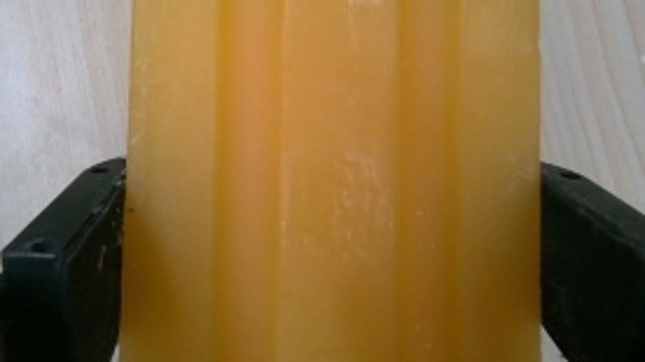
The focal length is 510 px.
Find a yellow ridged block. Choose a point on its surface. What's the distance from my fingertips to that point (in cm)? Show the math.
Where the fingertips would meet: at (315, 176), depth: about 11.2 cm
Yellow ridged block: at (333, 230), depth: about 7.9 cm
Ahead = object depth - fingertip depth = 7.9 - 11.2 = -3.3 cm
Right of the fingertips: about 0.0 cm
Down from the fingertips: about 0.6 cm
Distance = sqrt(ahead^2 + right^2 + down^2) = sqrt((-3.3)^2 + 0.0^2 + 0.6^2) = 3.4 cm
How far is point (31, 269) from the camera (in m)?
0.063
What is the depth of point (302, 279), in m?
0.079
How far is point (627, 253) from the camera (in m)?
0.067
